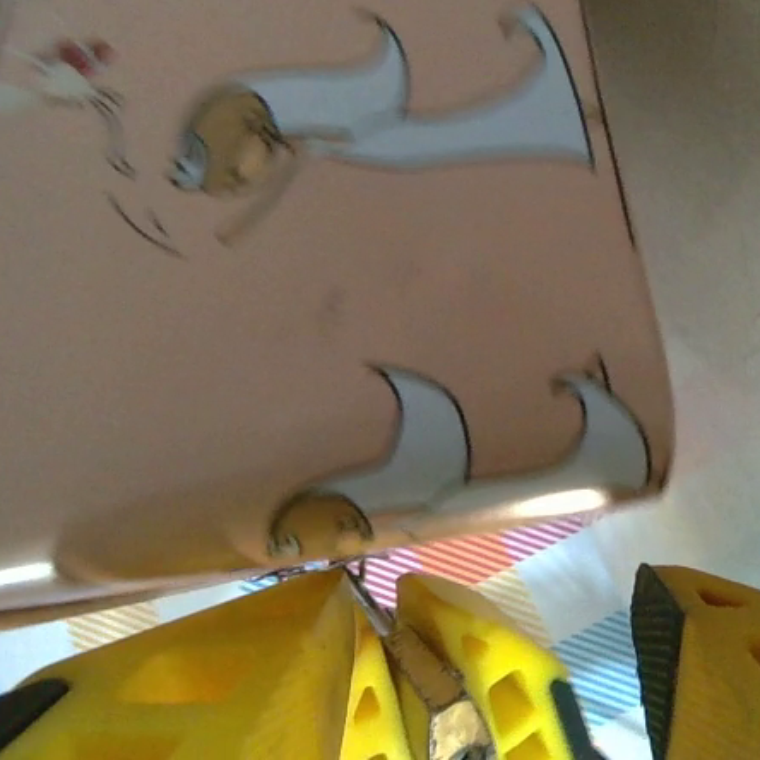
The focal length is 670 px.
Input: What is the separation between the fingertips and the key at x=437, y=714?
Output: 1.6in
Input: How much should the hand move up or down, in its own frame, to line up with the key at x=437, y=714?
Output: down by 1.5in
